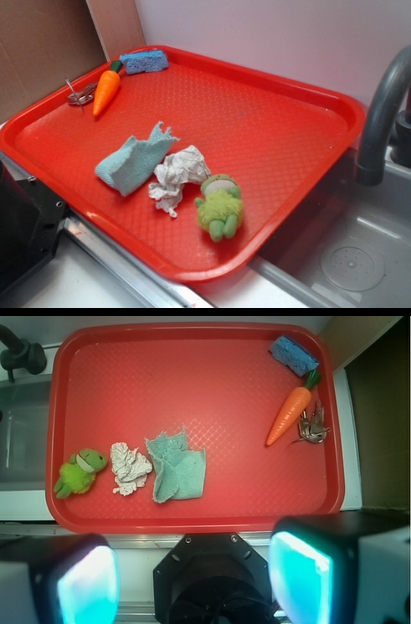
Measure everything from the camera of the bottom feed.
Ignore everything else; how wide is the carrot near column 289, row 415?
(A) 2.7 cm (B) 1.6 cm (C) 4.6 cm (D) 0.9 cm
(A) 2.7 cm
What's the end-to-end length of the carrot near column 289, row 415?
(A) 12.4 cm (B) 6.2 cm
(A) 12.4 cm
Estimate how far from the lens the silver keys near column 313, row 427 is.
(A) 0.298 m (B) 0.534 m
(A) 0.298 m
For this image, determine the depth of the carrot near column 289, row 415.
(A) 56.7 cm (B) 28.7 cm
(B) 28.7 cm
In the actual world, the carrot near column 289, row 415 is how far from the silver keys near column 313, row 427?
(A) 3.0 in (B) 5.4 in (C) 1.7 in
(C) 1.7 in
